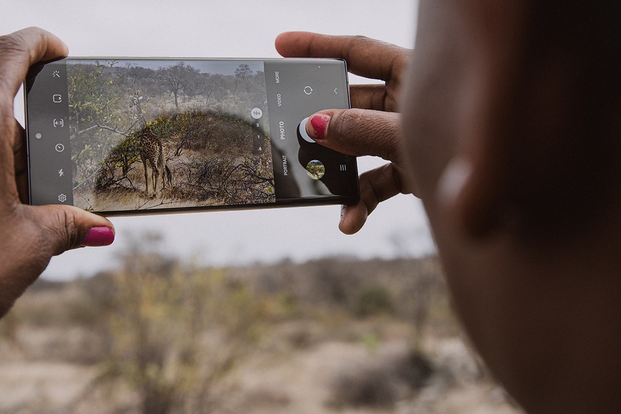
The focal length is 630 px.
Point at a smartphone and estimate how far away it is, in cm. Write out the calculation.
Pixel: (182, 134)
Edge pixels: (27, 131), (355, 160)
Apparent size = sqrt((355 - 27)^2 + (160 - 131)^2) = 329 px
Physical size: about 16.2 cm
Depth = focal length * physical size / apparent size = 630 * 16.2 / 329 = 31.0 cm
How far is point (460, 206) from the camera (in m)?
0.152
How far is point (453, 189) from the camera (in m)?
0.151
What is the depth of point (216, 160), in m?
0.313
